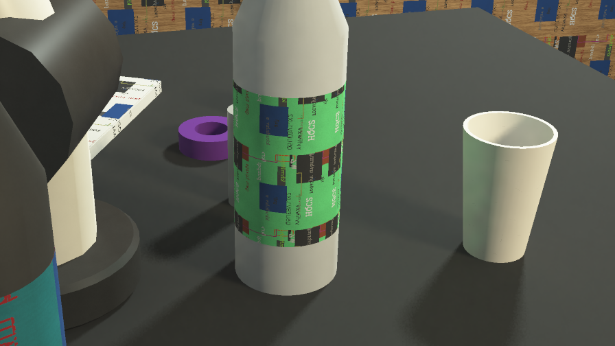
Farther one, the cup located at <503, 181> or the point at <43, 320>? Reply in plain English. It would be the cup located at <503, 181>.
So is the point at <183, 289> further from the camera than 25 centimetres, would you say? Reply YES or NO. YES.
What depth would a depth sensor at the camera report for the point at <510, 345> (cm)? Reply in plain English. The point at <510, 345> sits about 58.1 centimetres away.
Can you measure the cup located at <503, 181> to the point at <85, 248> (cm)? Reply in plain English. Approximately 29.8 centimetres.
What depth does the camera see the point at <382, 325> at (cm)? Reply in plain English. I'd say 59.7 centimetres.
